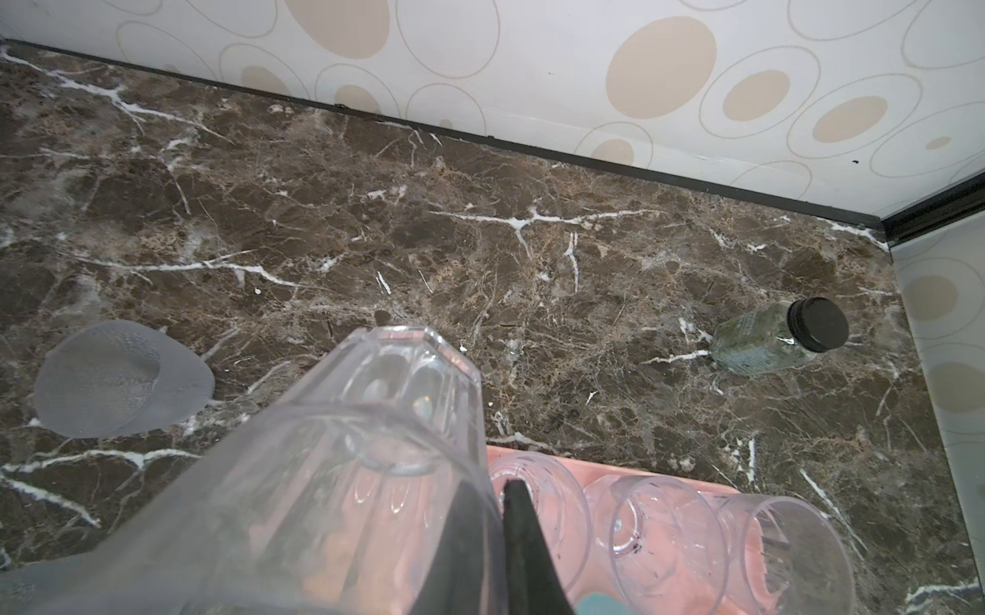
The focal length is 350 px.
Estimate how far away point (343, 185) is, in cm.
38.4
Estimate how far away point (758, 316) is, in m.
0.327
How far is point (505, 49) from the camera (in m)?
0.362
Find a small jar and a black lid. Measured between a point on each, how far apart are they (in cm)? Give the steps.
Small jar: at (774, 338), depth ≈ 30.3 cm
Black lid: at (815, 319), depth ≈ 28.2 cm
Difference across the image ≈ 2.4 cm
Depth difference = 30.3 − 28.2 = 2.1 cm
Distance = √(difference across the image² + depth difference²) = √(2.4² + 2.1²) = 3.2 cm
